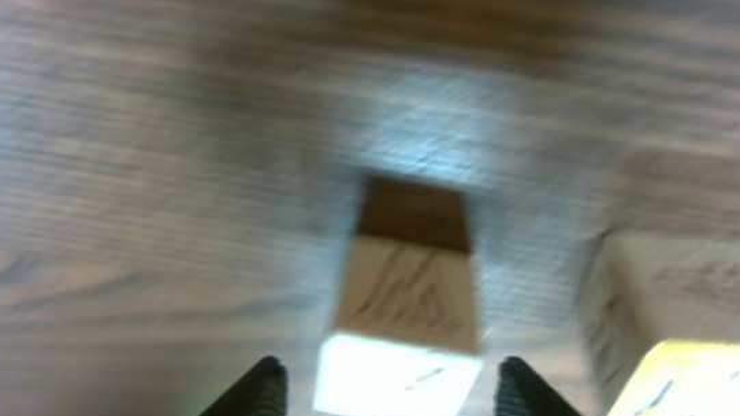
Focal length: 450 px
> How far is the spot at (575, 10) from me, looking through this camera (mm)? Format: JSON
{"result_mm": 72}
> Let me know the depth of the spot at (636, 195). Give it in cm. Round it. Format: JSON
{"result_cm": 9}
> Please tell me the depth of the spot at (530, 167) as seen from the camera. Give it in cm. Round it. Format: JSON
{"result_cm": 9}
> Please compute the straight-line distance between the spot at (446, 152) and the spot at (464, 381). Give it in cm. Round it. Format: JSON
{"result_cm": 5}
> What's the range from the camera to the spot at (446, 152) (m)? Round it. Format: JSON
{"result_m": 0.09}
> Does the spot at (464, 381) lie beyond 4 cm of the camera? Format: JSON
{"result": true}
